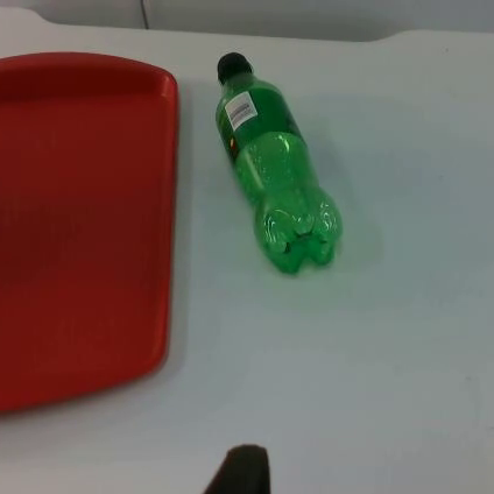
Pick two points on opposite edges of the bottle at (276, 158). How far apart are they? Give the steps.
Actual size ≈ 5.7 cm
Opposite edges: (237, 176), (306, 146)
Size in the image = sqrt((306 - 237)^2 + (176 - 146)^2) = 75 px
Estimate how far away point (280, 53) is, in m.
0.710
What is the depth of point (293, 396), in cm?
44.9
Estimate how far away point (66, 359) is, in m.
0.474
